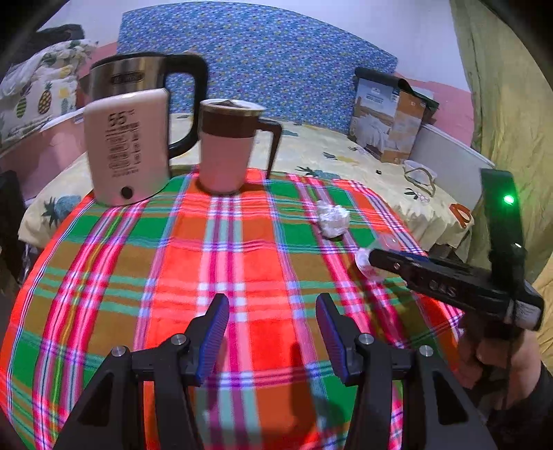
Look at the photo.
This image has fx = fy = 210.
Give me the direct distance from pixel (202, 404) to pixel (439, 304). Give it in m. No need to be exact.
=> approx. 0.30 m
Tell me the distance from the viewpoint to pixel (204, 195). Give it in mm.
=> approx. 297 mm
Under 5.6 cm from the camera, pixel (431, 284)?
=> no
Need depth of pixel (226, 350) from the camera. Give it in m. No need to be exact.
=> approx. 0.14 m
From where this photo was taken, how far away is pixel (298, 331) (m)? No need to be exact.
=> approx. 0.17 m
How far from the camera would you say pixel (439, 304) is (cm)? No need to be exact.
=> approx. 22 cm
